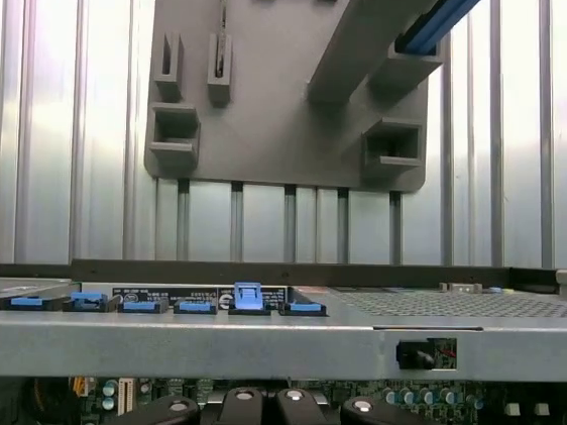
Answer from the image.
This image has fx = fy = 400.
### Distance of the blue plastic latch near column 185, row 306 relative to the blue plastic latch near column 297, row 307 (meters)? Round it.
About 0.04 metres.

